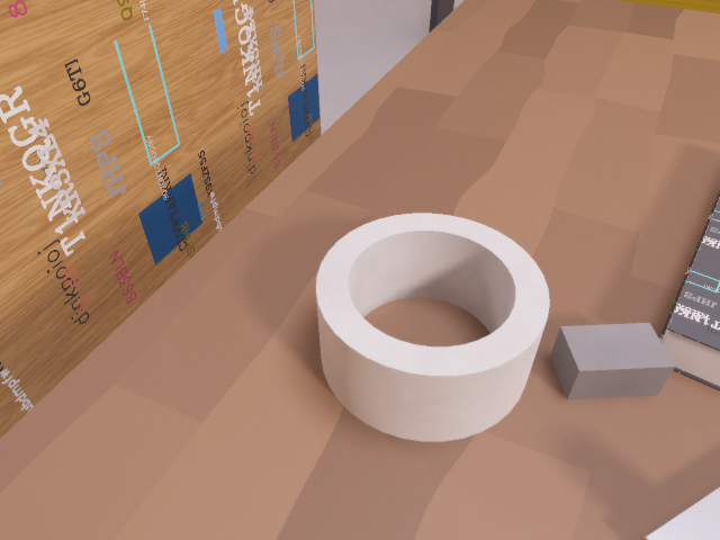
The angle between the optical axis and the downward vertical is 47 degrees.
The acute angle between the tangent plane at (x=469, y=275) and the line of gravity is 0 degrees.
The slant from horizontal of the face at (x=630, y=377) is 90 degrees.
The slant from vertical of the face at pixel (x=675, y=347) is 0 degrees.
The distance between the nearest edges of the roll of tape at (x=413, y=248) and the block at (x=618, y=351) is 1.2 cm.
